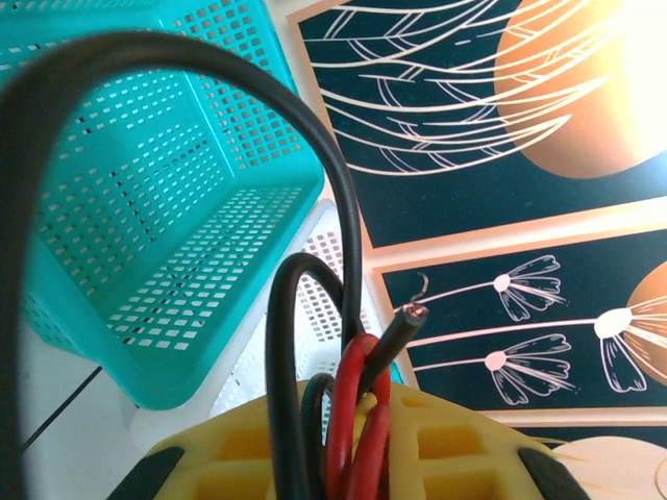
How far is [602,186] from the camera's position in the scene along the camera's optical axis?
1.581 ft

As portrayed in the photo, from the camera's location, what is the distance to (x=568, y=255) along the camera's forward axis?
53.4 cm

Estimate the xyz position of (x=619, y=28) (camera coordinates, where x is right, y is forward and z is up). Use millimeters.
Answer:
(285, 404, 222)

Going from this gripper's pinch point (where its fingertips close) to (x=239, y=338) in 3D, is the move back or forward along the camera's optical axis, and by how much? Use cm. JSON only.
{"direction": "forward", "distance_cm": 19.4}

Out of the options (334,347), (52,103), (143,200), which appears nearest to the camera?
(52,103)

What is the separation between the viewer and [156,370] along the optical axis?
240 mm

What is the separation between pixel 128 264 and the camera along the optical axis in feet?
1.10

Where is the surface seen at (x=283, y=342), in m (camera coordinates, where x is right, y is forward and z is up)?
(-0.008, 0.066, -0.014)

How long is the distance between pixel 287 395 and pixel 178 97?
0.43 meters

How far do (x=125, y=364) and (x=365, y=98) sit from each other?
1.339 feet

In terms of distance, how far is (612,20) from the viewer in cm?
40.3

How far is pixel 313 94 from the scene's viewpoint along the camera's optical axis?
51.0 centimetres

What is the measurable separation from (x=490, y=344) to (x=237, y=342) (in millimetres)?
477

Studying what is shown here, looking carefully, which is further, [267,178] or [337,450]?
[267,178]

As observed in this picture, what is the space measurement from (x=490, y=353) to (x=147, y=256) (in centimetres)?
52.6

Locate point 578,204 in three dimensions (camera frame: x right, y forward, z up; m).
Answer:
(0.302, 0.499, 0.058)

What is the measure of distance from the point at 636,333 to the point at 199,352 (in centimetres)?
59.6

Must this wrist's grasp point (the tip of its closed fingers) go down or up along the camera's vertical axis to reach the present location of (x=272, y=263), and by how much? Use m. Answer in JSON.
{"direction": "up", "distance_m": 0.025}

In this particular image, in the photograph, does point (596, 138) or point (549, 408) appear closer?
point (596, 138)

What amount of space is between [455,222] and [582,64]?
22.1 centimetres

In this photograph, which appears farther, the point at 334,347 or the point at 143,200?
the point at 334,347

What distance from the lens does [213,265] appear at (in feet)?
1.13

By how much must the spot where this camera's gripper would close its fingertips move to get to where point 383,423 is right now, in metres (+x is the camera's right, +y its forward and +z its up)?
(0.007, -0.023, 0.005)

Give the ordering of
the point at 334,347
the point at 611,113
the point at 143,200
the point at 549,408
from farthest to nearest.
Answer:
1. the point at 549,408
2. the point at 334,347
3. the point at 611,113
4. the point at 143,200

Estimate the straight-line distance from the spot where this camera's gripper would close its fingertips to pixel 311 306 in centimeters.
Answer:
48.9

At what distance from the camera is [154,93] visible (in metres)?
0.39

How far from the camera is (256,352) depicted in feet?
1.57
